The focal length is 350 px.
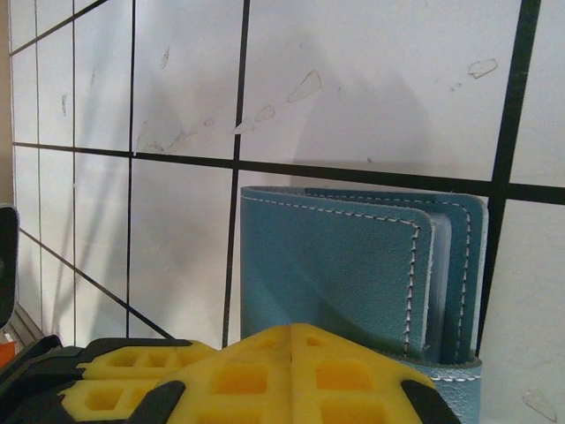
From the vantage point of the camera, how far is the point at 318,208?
0.099 meters

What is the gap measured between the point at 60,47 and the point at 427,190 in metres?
0.323

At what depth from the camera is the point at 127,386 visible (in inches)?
4.37

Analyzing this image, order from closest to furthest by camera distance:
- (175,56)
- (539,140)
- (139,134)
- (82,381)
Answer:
(539,140) < (82,381) < (175,56) < (139,134)

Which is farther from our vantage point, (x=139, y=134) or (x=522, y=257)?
(x=139, y=134)

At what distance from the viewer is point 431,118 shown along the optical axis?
96 millimetres

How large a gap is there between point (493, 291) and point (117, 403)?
11.1cm

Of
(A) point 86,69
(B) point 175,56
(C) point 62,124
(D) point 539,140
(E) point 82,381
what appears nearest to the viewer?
(D) point 539,140

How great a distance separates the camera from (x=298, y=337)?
8.1 cm

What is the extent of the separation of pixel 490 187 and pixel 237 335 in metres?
0.118

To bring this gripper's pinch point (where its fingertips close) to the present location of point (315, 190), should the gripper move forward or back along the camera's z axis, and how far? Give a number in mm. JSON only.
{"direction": "forward", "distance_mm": 24}

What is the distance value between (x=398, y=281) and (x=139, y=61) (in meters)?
0.194

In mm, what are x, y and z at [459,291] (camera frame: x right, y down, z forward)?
(43, 18, 83)

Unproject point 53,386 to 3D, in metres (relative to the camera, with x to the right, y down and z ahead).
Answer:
(-0.074, 0.055, 0.112)

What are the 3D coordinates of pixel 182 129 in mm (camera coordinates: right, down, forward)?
(-51, -44, 177)

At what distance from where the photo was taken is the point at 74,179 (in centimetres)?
28.5

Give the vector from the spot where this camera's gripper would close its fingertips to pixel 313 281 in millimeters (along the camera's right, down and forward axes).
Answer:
(7, -15, 8)

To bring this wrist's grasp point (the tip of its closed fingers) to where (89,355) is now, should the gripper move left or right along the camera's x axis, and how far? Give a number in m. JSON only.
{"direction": "left", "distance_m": 0.073}

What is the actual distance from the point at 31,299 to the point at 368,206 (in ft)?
1.477

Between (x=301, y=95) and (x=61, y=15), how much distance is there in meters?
0.271

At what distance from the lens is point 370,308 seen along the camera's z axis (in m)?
0.089

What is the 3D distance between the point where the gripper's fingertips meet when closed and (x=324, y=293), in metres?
0.017

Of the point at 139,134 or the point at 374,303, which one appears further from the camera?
the point at 139,134

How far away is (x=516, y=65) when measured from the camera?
8.2cm

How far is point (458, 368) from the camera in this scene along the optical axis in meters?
0.076

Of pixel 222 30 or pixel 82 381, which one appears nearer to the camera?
pixel 82 381

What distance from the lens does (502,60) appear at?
0.084 metres
